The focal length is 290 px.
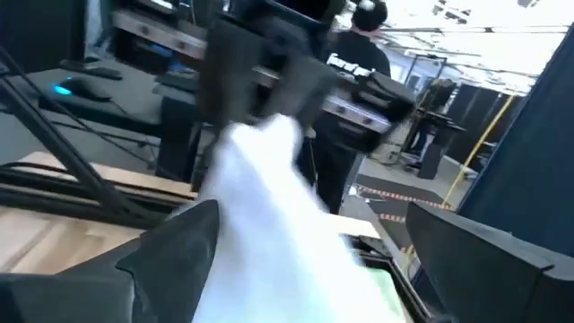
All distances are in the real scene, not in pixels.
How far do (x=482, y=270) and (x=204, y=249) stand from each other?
0.077m

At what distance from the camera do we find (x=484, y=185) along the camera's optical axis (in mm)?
1615

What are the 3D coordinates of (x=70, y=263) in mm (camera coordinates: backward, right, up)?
(-384, -295, -133)

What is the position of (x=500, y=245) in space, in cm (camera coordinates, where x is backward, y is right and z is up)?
(-7.0, 5.1, -2.0)

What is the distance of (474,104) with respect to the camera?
15.098 feet

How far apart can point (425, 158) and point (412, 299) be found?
15.713 feet

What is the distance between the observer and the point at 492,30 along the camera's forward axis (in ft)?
14.809

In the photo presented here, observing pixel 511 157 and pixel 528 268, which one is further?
pixel 511 157

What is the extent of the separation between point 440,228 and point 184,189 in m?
0.620

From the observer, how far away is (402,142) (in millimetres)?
5271

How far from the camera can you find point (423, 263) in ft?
0.321

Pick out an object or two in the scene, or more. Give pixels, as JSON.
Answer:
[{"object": "white towel", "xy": [279, 223]}]

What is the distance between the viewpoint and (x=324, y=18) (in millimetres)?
170

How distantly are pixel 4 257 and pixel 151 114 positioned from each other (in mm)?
526

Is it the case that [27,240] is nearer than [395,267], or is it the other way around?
[27,240]

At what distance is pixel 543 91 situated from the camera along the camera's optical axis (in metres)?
1.417

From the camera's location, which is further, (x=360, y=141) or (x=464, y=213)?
(x=464, y=213)

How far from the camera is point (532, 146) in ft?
4.765
